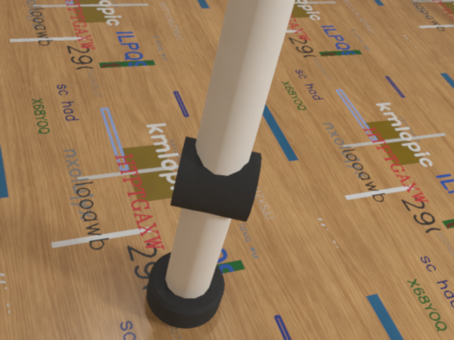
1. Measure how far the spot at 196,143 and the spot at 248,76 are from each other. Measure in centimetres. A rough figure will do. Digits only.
8
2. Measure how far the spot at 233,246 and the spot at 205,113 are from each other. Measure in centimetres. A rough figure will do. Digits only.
27
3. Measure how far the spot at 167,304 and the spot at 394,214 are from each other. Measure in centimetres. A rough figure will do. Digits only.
36
